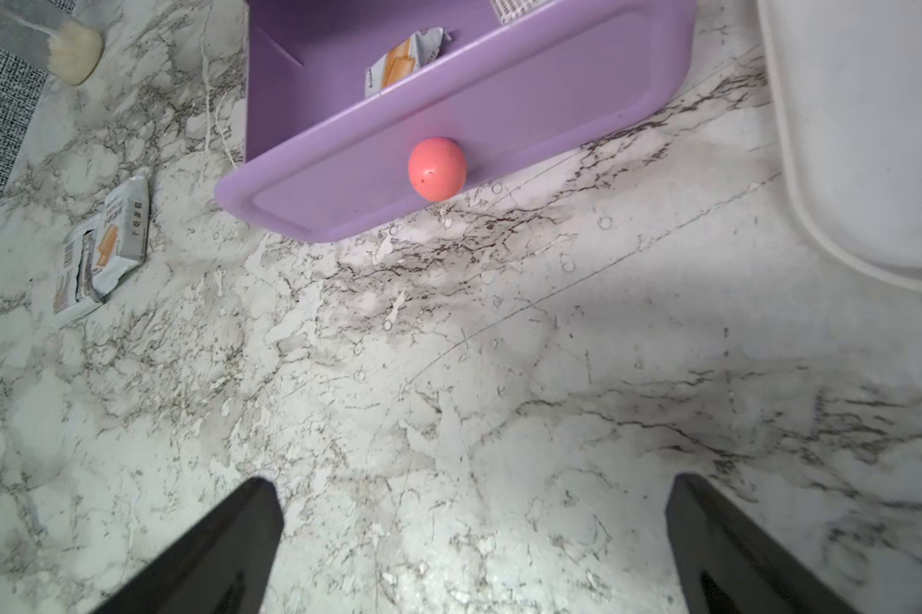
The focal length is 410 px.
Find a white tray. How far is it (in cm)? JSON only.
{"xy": [919, 13], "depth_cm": 14.1}
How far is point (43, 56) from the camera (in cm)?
44.7
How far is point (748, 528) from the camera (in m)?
0.077
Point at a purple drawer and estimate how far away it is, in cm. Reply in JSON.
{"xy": [530, 87], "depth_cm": 14.5}
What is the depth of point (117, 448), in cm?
27.7
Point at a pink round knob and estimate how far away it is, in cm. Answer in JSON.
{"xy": [436, 159], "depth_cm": 16.1}
